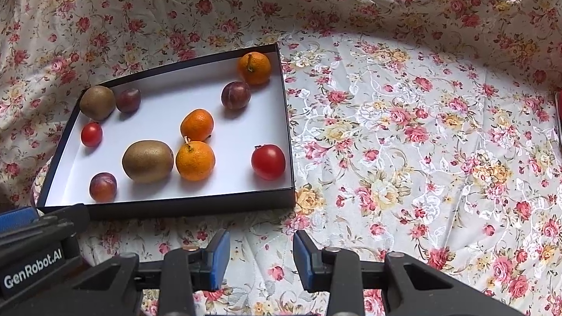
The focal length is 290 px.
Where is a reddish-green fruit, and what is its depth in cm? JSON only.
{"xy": [236, 93], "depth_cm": 33.3}
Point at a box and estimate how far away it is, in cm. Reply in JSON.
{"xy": [178, 88], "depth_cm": 39.9}
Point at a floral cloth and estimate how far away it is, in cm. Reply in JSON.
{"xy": [424, 46], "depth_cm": 36.7}
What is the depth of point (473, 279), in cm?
20.3
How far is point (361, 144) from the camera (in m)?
0.301
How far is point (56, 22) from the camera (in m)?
0.312
